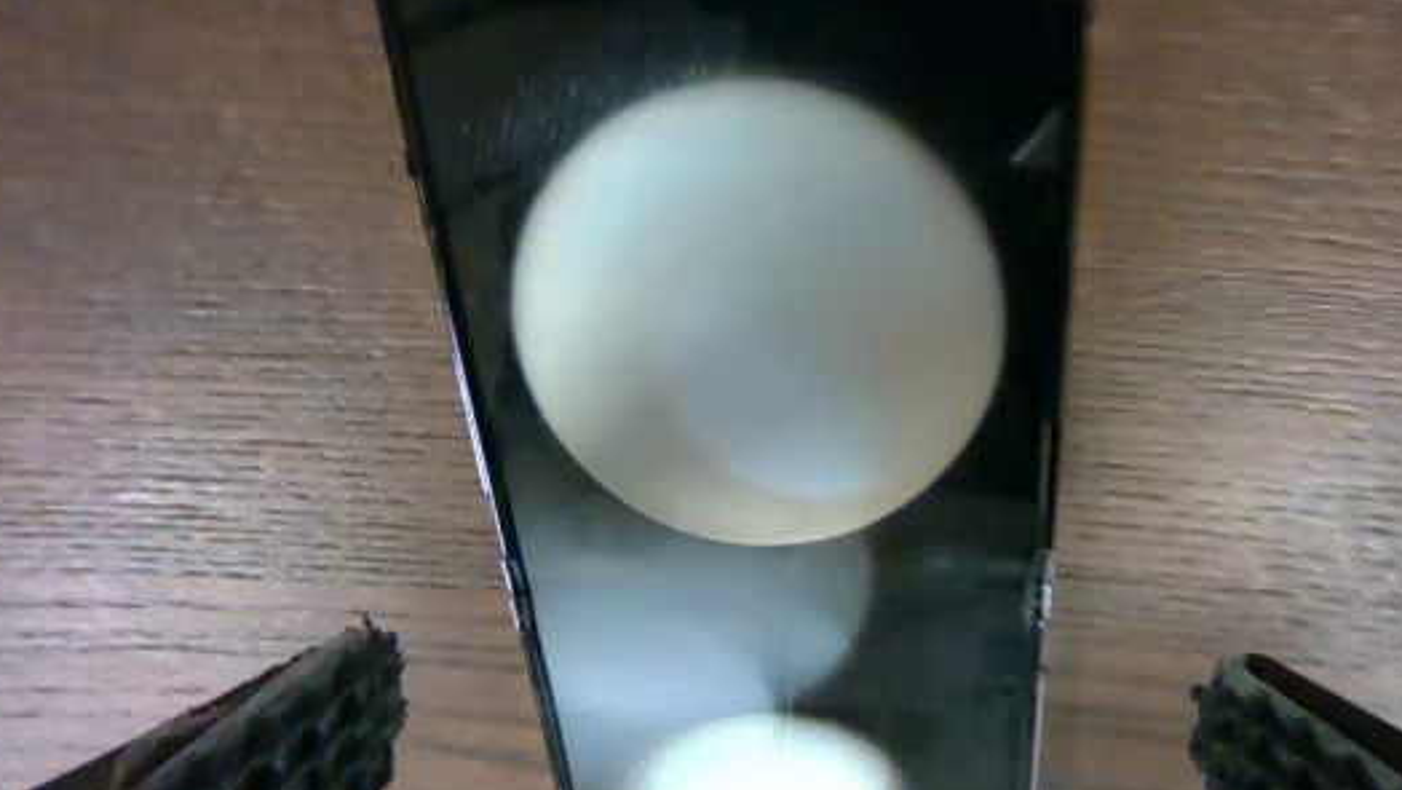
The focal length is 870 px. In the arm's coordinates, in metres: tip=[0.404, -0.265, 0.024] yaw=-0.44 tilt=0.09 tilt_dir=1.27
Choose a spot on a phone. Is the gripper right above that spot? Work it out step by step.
Phone: at (790, 684)
Going straight down, the gripper lands at: (813, 581)
Error right in the picture ≈ -0.004 m
Error up in the picture ≈ -0.018 m
Picture right, in the arm's axes = (cos(yaw), sin(yaw)) = (cos(-0.44), sin(-0.44)) = (0.905, -0.426)
Picture up, in the arm's axes = (-sin(yaw), cos(yaw)) = (0.426, 0.905)
Move = error right * picture right + error up * picture up = -0.004 * (0.905, -0.426) + (-0.018) * (0.426, 0.905) = (-0.011, -0.015) m
Target = tip + move = (0.404, -0.265) + (-0.011, -0.015) = (0.393, -0.280) m
Length of the move = sqrt((-0.011)^2 + (-0.015)^2) = 0.019 m
Lined up (within 0.02 m)? 0.019 < 0.02, so yes
